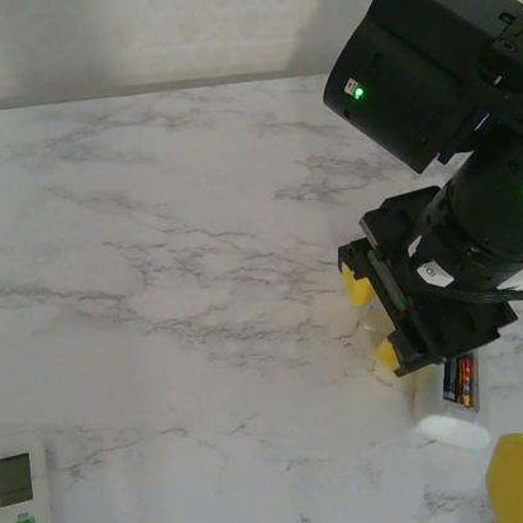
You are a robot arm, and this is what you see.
Q1. If I wanted my jaws lined up with the white remote at (450, 424), how far would I slide sideways? Answer in mm.
A1. Right: 138 mm

Q2. what's the forward distance to the white remote at (450, 424) from the fingertips along the gripper's axis
Answer in mm.
A2. 178 mm

